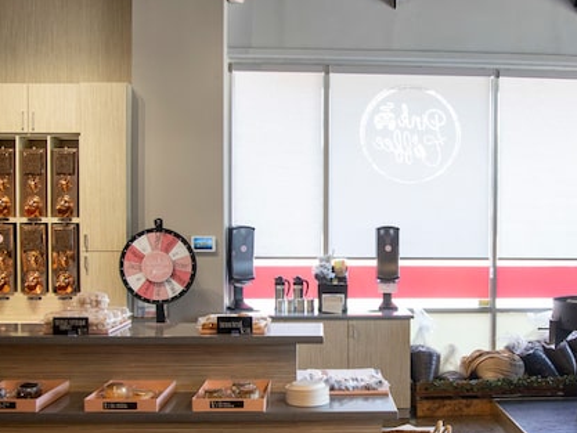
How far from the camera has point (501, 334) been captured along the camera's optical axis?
6920mm

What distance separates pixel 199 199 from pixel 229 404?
12.3 feet

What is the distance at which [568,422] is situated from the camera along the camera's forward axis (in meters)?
5.07

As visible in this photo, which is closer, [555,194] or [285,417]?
[285,417]

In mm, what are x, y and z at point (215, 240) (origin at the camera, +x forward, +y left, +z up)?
(6195, 594, -201)

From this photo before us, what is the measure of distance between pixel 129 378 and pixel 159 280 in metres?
0.67

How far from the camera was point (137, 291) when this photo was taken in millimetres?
3479

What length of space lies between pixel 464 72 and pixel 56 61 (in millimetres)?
3603

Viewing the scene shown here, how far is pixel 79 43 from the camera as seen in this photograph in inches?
255

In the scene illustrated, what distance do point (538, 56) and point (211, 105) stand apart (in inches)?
122

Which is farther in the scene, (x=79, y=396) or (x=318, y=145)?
(x=318, y=145)

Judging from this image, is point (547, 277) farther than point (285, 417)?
Yes

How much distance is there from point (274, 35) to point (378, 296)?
261 cm

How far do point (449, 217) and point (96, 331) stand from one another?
4700mm

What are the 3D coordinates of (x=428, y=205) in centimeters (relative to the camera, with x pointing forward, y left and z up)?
(695, -135, 11)

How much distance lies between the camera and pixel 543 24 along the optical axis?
6764 millimetres

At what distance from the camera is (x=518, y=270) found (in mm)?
6932

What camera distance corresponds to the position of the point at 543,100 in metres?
6.94

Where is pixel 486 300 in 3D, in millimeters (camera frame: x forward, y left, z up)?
(6904, -1922, -819)

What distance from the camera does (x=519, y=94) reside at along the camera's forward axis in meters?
6.95

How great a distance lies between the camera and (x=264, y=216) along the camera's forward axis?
22.9 feet

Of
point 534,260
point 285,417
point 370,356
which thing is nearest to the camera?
point 285,417

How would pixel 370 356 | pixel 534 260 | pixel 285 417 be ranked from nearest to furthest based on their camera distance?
pixel 285 417 < pixel 370 356 < pixel 534 260
